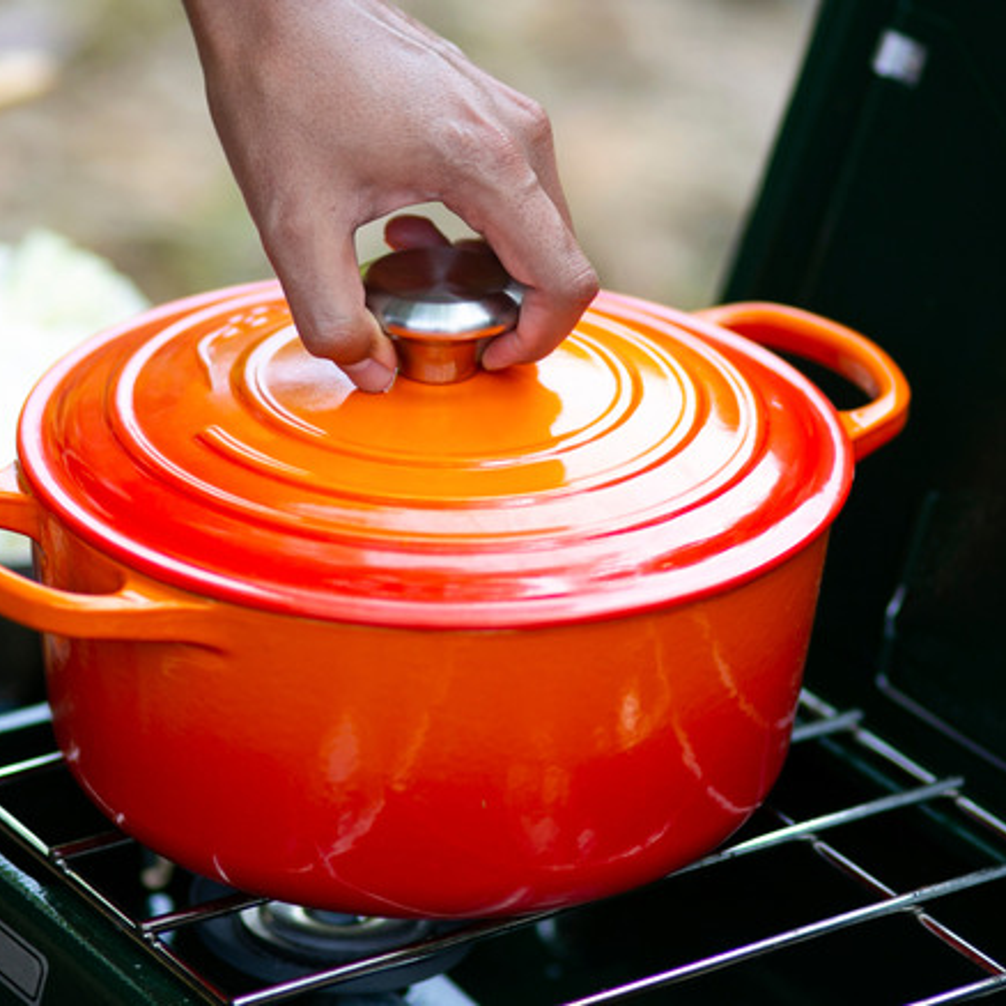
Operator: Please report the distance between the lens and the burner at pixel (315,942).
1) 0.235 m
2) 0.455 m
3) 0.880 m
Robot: 3
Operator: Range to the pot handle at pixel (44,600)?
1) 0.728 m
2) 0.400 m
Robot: 1
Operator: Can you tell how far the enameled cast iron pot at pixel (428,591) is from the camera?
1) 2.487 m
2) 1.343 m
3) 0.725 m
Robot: 3
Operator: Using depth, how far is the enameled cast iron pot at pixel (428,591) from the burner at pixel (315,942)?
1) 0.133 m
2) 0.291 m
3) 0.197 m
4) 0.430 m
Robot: 3
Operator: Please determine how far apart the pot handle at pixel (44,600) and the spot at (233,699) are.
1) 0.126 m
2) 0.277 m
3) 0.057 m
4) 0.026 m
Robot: 3
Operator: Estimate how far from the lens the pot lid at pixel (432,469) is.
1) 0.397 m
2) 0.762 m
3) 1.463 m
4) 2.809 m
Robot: 2
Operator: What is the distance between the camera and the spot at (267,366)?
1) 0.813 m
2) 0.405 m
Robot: 1
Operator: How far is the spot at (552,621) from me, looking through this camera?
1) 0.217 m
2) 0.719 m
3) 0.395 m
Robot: 2
